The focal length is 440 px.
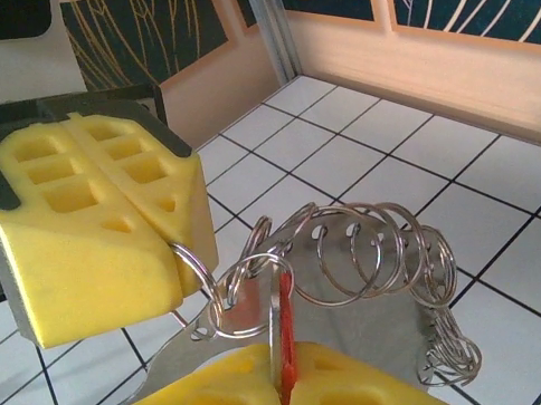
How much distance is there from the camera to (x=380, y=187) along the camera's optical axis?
0.56m

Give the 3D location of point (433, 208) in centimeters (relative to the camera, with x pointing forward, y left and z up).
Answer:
(50.4, -18.7, -0.6)

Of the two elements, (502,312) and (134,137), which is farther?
(502,312)

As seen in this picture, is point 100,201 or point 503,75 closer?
point 100,201

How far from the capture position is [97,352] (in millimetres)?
521

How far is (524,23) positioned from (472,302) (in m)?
0.30

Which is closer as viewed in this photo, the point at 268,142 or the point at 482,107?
the point at 482,107

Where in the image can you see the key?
(284, 325)

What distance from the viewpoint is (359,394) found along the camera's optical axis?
70mm

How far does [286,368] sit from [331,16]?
0.72 meters

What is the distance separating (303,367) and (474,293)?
39.0 centimetres

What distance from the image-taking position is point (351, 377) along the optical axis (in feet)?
0.24

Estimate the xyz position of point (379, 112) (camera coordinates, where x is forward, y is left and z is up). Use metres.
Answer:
(0.672, -0.167, 0.138)

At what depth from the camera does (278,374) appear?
0.07 metres

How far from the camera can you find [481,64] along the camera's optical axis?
54.1cm

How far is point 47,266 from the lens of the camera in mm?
90

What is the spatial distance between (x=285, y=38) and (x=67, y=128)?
769mm

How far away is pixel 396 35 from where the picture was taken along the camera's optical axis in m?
0.62
